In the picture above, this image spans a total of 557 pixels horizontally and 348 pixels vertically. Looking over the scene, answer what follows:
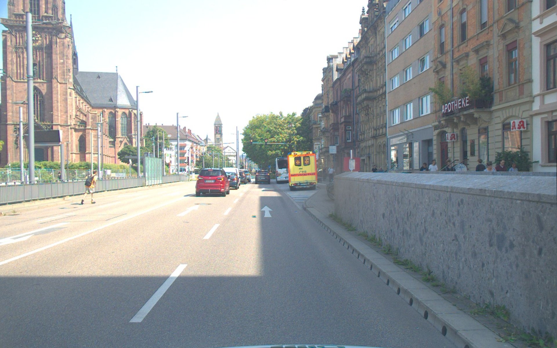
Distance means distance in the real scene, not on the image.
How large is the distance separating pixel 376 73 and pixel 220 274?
50.2 m

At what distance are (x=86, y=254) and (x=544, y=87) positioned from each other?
21859 mm

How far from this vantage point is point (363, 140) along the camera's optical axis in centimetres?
5880

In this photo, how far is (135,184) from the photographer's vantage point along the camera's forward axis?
4049 cm

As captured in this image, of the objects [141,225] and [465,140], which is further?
[465,140]

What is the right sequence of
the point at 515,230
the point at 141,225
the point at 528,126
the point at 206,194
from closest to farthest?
1. the point at 515,230
2. the point at 141,225
3. the point at 528,126
4. the point at 206,194

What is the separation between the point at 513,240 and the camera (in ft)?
14.4

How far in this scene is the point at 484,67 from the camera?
28.9 metres

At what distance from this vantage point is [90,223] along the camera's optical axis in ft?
46.4

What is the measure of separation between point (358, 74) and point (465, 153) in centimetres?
2860

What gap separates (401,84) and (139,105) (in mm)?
24499

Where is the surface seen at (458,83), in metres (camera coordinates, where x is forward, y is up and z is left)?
(27.66, 4.91, -10.36)

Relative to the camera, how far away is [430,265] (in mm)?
6443

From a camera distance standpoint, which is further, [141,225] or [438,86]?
[438,86]

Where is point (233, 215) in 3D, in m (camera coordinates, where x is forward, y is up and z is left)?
(16.42, -1.49, 1.73)

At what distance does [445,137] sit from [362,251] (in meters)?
28.5

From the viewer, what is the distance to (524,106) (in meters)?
23.7

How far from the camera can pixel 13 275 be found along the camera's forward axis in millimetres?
6938

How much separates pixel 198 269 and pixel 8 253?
4.06 meters

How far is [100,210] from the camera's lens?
767 inches

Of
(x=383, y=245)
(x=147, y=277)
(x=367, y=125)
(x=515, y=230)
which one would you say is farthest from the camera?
(x=367, y=125)

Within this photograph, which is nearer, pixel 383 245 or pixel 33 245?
pixel 383 245

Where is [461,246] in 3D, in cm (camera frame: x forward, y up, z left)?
(552, -84, -211)
